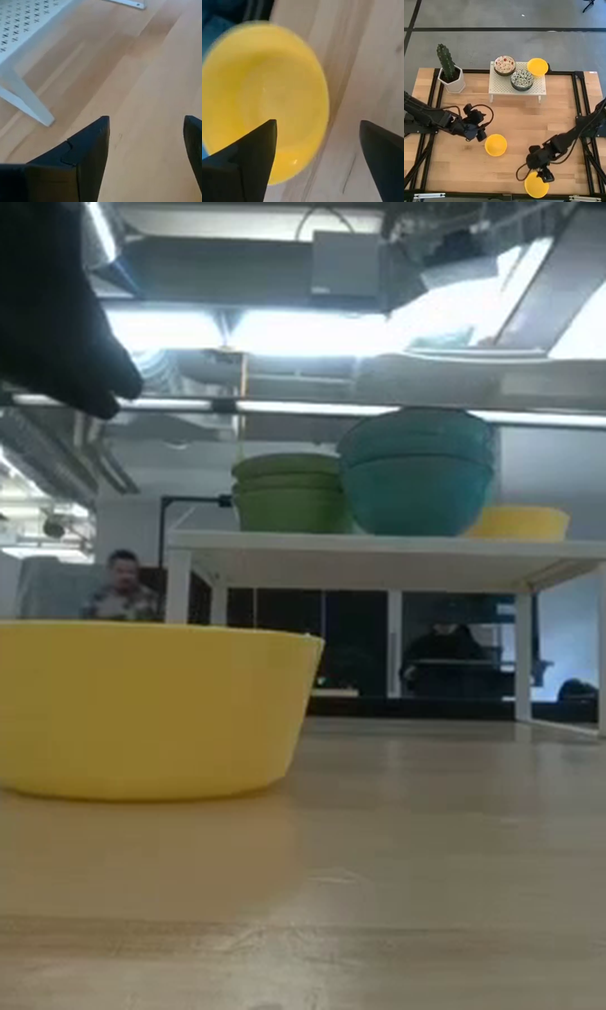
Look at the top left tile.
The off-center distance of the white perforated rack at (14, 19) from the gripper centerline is 13.2 cm left.
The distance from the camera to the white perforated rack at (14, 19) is 22.6 cm.
